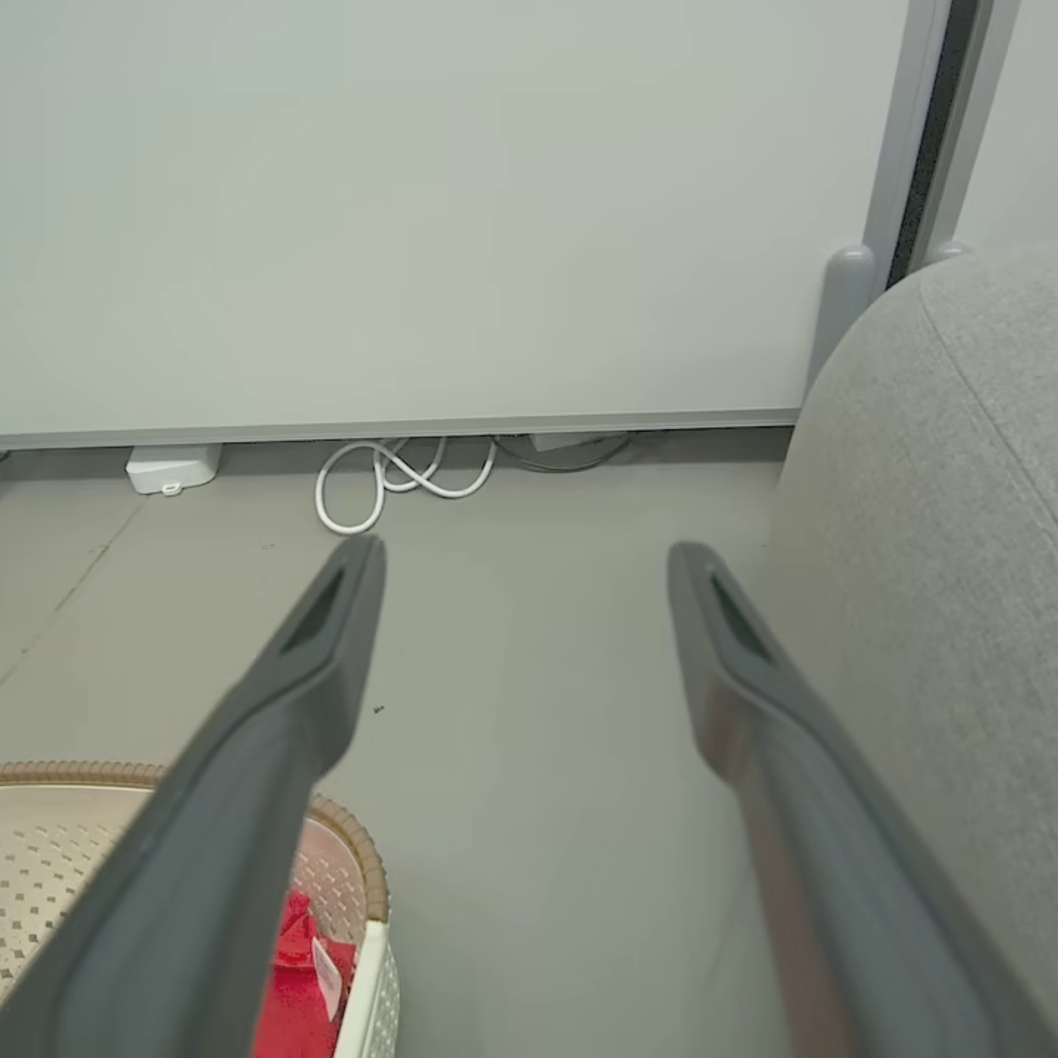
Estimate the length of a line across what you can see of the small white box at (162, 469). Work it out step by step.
Actual size ≈ 9.7 cm
Edges: (127, 471), (216, 468)
Size in pixels = √((216 − 127)² + (471 − 468)²) = 89 px
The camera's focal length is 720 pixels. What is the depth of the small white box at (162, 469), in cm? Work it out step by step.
Depth = focal length × actual size ÷ size in pixels = 720 × 9.7 ÷ 89 = 78.5 cm
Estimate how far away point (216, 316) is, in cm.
67.6
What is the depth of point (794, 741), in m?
0.071
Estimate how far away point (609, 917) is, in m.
0.447
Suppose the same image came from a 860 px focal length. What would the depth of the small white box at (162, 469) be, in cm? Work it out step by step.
Depth = focal length × actual size ÷ size in pixels = 860 × 9.7 ÷ 89 = 93.7 cm
